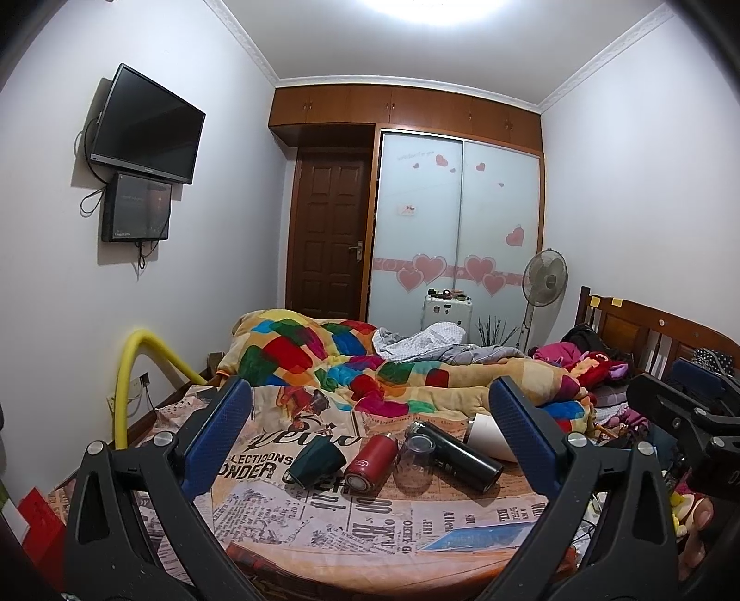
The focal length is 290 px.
Q: Let me know the depth of the red flask at [370, 465]. Roughly is fine.
A: Around 41 cm
Q: How far from the camera would you say the spot at [400, 266] is? Roughly is fine.
A: Around 238 cm
Q: how far apart the newspaper-print bed cover at [370, 523] and the red flask at [370, 465]
Roughly is fine.
A: Around 10 cm
Q: What's the distance between the patchwork quilt at [379, 365] and the white bottle at [488, 437]? Roughly is fine.
A: Around 64 cm
Q: Is it the dark green cup at [316, 461] or the patchwork quilt at [379, 365] that's farther from the camera?
A: The patchwork quilt
